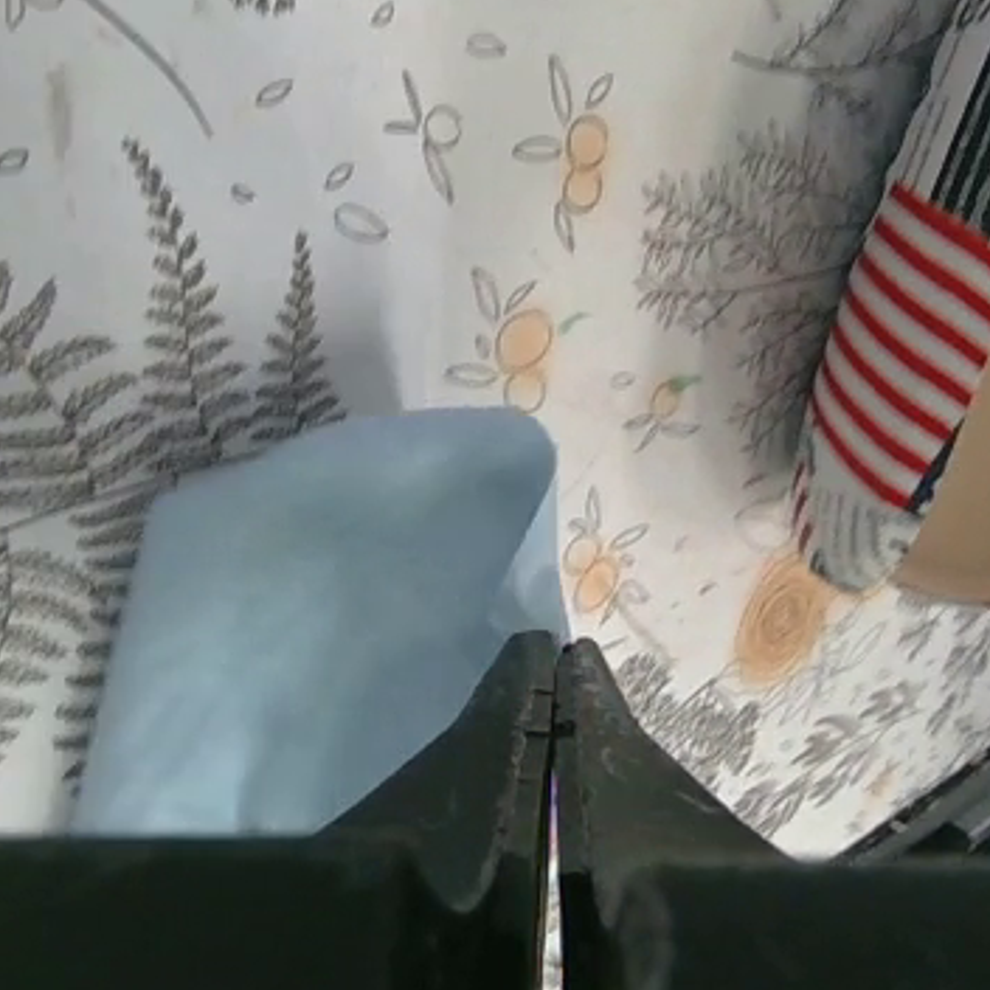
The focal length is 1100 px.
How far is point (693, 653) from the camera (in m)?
0.271
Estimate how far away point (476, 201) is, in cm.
18.4
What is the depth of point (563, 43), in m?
0.185
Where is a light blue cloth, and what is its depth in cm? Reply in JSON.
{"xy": [330, 589], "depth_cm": 17.0}
